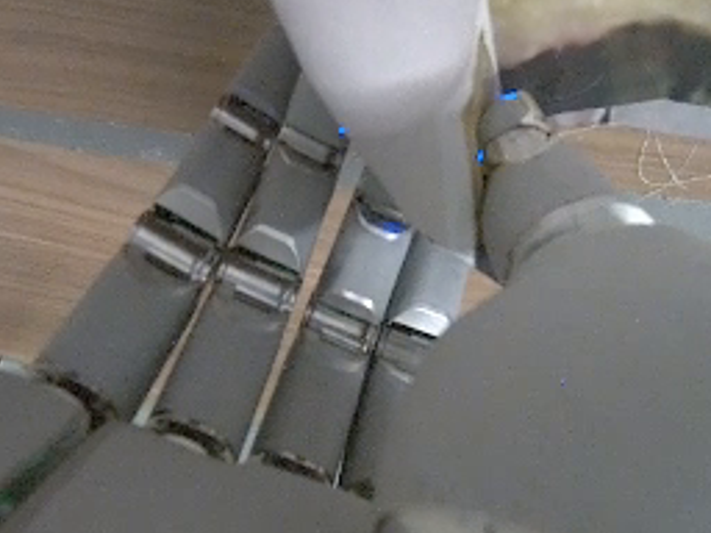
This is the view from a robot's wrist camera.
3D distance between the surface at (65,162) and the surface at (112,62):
7.4 centimetres
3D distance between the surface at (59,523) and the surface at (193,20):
19.9 centimetres
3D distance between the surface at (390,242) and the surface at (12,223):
31.1 centimetres
